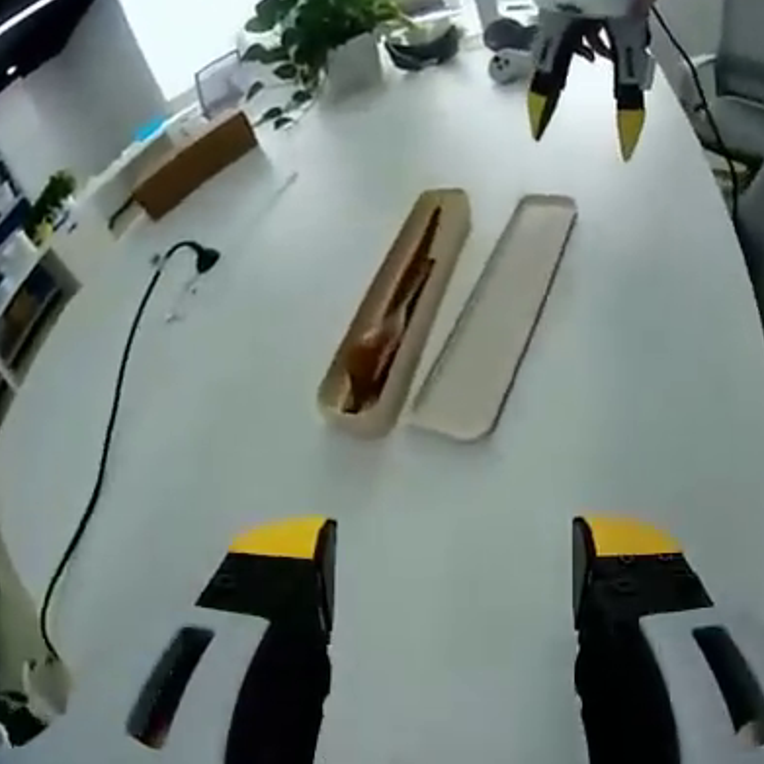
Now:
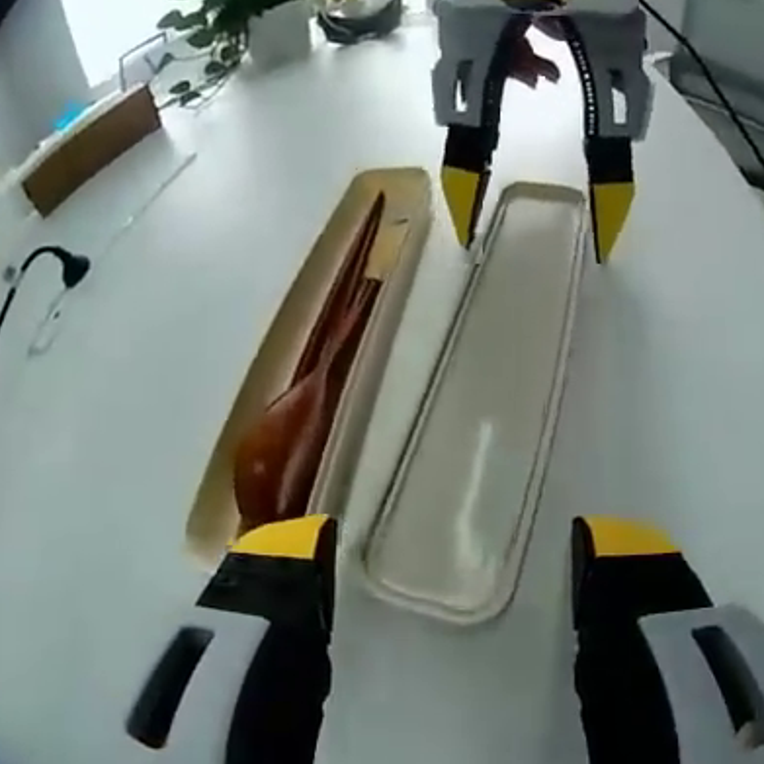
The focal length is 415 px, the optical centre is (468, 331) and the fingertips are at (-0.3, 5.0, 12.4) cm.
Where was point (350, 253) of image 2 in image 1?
[417, 247]
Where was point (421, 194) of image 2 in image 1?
[463, 209]
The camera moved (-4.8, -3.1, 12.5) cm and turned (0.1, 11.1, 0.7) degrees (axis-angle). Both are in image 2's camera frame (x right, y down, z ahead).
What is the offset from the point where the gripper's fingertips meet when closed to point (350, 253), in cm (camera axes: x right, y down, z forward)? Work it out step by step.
Match in image 1: (417, 247)
Lens distortion: too large to triangulate
Estimated depth ≈ 22.3 cm
Right of the camera ≈ -6.6 cm
Down from the camera ≈ -4.4 cm
From the fingertips = (right, down, depth) − fingertips = (-6.6, -4.4, 22.3) − (-0.3, 5.0, 12.4) = (-6.3, -9.4, 9.9) cm
Would closing now pinch that exact spot? no
